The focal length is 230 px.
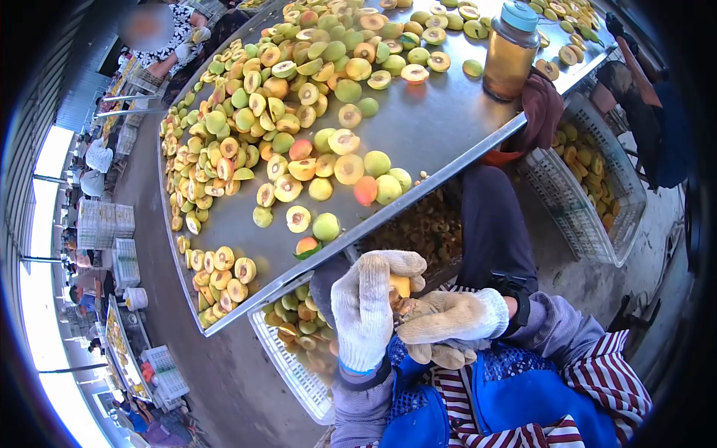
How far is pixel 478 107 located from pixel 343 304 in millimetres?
492

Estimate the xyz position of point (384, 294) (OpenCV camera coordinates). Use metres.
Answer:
(0.021, 0.059, 0.183)

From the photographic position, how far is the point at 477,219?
1.223ft

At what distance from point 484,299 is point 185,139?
1.172 m

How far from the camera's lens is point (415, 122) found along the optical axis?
1.490ft

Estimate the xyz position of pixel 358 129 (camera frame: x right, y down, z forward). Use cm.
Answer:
(0.0, -22.0, 50.1)

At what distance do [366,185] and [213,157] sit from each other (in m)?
0.431

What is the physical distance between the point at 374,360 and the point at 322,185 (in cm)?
37.2

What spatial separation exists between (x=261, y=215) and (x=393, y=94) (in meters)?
0.436

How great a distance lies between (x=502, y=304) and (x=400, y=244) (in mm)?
539

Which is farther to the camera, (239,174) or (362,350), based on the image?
(239,174)

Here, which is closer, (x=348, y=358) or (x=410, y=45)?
(x=348, y=358)

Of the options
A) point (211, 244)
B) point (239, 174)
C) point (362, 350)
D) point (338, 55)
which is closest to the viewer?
point (362, 350)

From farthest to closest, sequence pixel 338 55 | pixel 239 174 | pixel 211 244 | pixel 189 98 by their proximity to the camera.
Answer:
pixel 189 98, pixel 211 244, pixel 239 174, pixel 338 55

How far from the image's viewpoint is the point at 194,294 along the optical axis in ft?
1.981

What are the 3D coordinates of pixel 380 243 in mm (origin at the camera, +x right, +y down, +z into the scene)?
(70, 64, 744)

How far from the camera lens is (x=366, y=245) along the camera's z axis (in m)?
0.740

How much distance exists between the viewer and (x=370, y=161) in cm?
44.0

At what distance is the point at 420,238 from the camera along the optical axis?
0.721 metres

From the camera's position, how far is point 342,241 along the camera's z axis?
431mm

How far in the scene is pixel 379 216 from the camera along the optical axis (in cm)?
41.7

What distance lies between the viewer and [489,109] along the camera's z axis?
413 millimetres

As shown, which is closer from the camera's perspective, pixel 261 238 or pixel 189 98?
pixel 261 238
